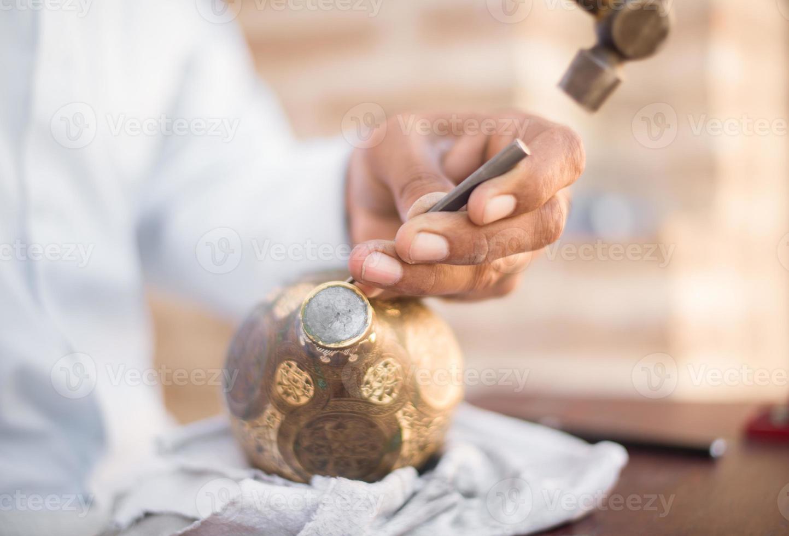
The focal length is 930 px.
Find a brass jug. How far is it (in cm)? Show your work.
Location: (341, 384)
Opposite edges: (224, 388), (459, 381)
Size in the image = √((459 - 224)² + (388 - 381)²) = 235 px
Actual size ≈ 12.0 cm
Distance from the camera = focal length · actual size / size in the image = 930 · 12.0 / 235 = 47.5 cm
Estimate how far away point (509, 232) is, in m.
0.458
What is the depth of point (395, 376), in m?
0.471
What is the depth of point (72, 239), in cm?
64.1
